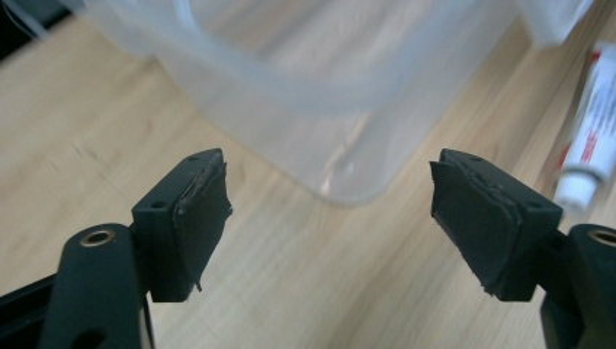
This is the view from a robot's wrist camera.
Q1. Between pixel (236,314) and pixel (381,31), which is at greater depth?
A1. pixel (381,31)

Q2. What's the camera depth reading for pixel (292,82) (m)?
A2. approx. 0.254m

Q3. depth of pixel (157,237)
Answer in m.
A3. approx. 0.070m

